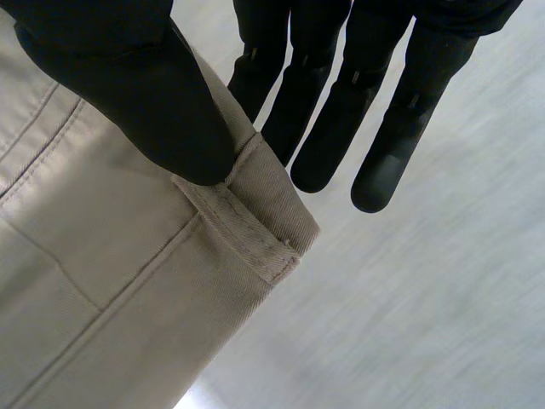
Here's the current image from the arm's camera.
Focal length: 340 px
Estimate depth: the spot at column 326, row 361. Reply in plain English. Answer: The spot at column 326, row 361 sits about 20.4 inches away.
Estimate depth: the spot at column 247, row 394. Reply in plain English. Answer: The spot at column 247, row 394 sits about 20.8 inches away.
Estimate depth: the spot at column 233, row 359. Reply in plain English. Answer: The spot at column 233, row 359 sits about 21.1 inches away.
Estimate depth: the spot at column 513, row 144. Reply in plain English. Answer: The spot at column 513, row 144 sits about 20.2 inches away.
